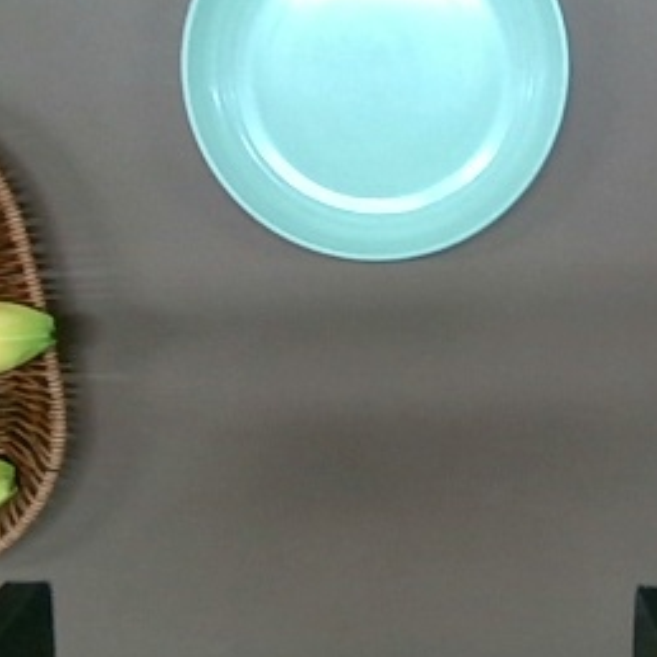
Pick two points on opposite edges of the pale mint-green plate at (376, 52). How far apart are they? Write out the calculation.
Actual size ≈ 19.6 cm
Edge pixels: (183, 65), (566, 65)
Size in the image = 566 - 183 = 383 px
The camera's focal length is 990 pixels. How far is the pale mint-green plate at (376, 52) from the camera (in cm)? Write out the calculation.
Depth = focal length · actual size / size in the image = 990 · 19.6 / 383 = 50.7 cm
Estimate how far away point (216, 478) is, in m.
0.562
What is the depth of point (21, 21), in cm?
52.5
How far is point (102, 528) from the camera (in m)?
0.568
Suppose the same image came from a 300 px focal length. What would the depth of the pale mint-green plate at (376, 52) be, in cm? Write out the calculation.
Depth = focal length · actual size / size in the image = 300 · 19.6 / 383 = 15.4 cm
